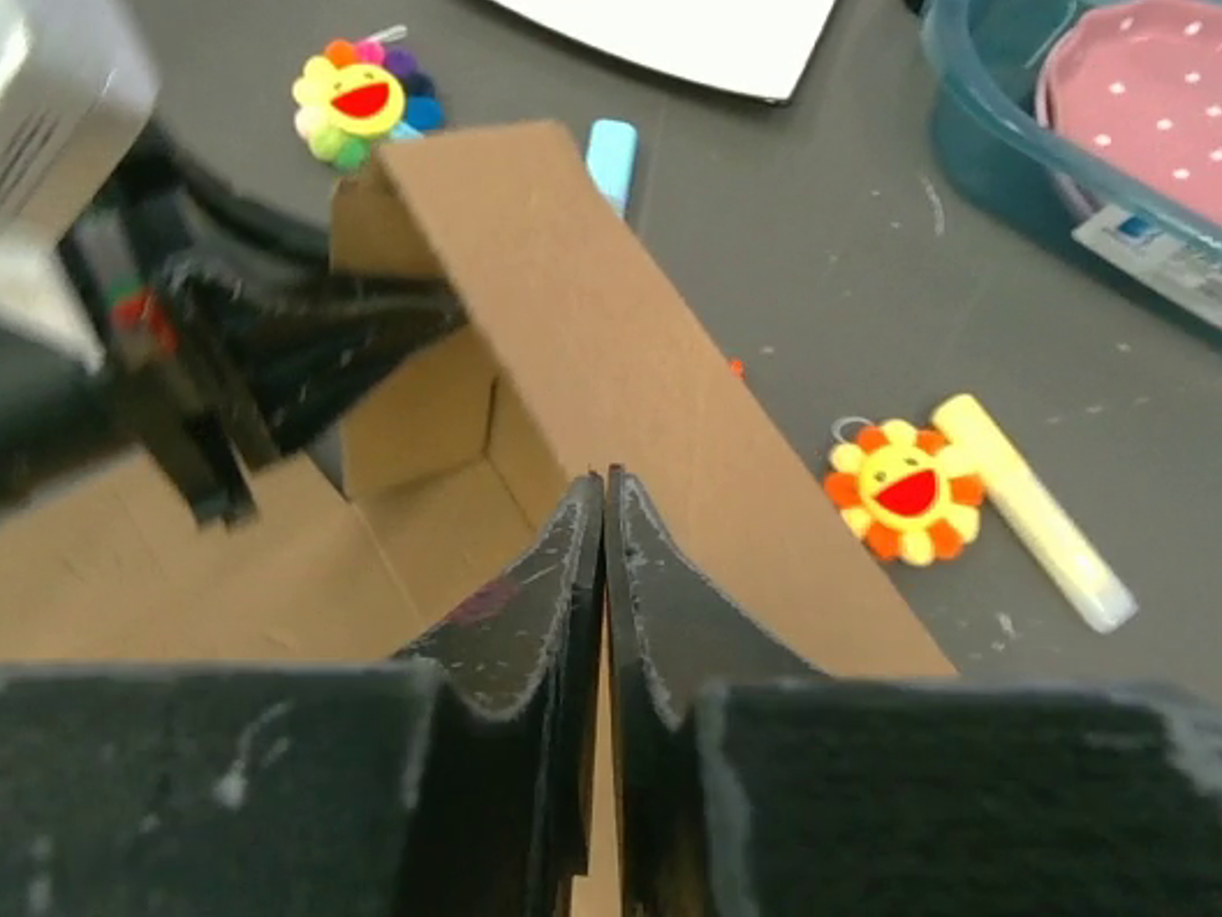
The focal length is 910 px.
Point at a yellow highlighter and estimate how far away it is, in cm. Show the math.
Position in the image: (1033, 512)
Edges: (945, 401), (1122, 625)
Span in pixels = √((1122 − 945)² + (625 − 401)²) = 285 px
Physical span ≈ 12.0 cm
Distance from the camera = focal length × physical span / span in pixels = 910 × 12.0 / 285 = 38.3 cm
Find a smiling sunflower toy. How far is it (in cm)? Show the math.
Position in the image: (903, 487)
Edges: (827, 479), (978, 505)
Span in pixels = √((978 − 827)² + (505 − 479)²) = 153 px
Physical span ≈ 6.5 cm
Distance from the camera = focal length × physical span / span in pixels = 910 × 6.5 / 153 = 38.7 cm
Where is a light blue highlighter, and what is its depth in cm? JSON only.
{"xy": [612, 140], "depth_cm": 45.4}
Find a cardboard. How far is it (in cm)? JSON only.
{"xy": [579, 371], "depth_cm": 20.6}
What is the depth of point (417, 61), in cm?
48.2
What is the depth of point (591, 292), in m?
0.222
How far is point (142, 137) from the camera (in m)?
0.203
